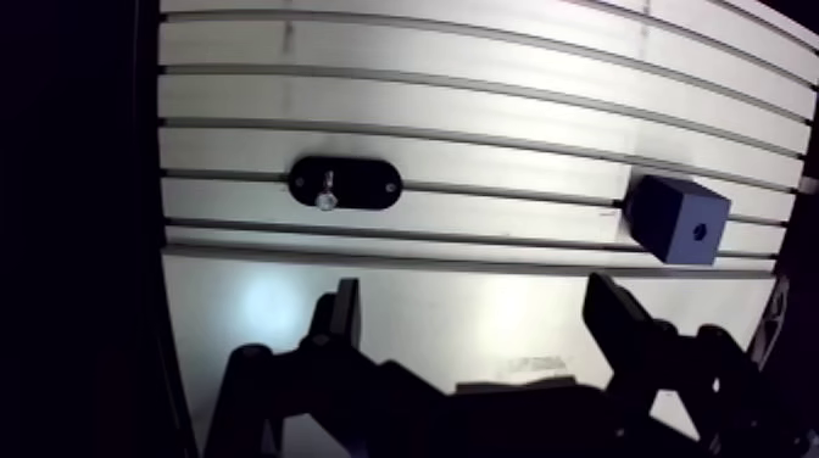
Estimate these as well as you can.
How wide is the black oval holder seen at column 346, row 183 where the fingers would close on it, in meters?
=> About 0.047 meters.
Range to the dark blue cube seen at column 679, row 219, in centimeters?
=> Maybe 39.3 centimeters.
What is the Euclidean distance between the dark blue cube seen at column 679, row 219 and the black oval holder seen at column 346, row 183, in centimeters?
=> Around 32.3 centimeters.
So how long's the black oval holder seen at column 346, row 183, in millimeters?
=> Roughly 105 millimeters.
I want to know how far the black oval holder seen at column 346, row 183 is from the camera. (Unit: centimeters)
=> Depth: 41.9 centimeters.
